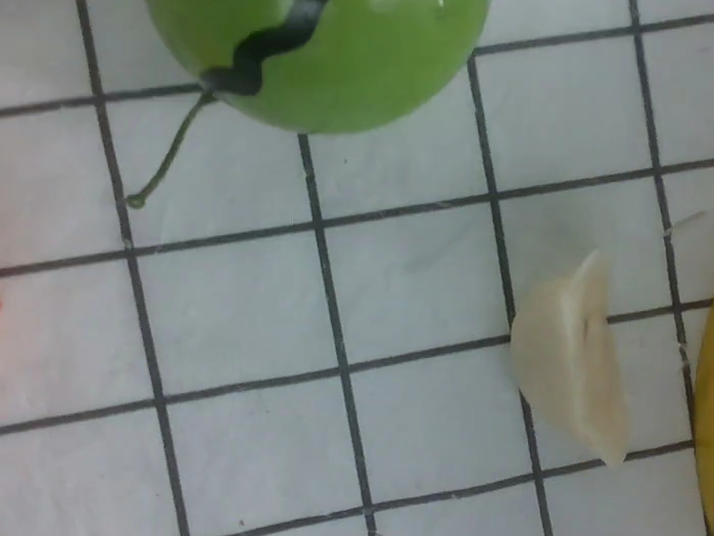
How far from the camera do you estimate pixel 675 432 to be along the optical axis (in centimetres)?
25.1

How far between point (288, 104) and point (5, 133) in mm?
88

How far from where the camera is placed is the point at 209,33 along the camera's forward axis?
17.5 centimetres

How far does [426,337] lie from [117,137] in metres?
0.093

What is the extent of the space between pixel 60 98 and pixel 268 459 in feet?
0.341

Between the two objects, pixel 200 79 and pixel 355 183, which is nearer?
pixel 200 79

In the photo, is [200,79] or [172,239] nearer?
[200,79]

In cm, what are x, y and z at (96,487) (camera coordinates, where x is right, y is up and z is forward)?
(-6.5, -5.5, 24.0)

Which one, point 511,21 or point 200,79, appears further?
point 511,21

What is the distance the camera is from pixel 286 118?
18.9 cm

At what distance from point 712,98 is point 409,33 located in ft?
0.367

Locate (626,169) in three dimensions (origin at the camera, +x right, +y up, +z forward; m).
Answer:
(0.074, 0.027, 0.248)

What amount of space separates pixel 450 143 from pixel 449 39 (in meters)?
0.057

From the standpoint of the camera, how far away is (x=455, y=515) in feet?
0.812

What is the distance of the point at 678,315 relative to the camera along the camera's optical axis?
250mm

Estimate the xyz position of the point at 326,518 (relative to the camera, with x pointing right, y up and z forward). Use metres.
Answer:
(-0.008, -0.066, 0.245)

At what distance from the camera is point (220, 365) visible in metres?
0.241

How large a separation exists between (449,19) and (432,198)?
67mm

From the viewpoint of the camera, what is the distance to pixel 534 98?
0.806 feet

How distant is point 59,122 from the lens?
0.777 feet

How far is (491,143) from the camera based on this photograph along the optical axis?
24.5 centimetres
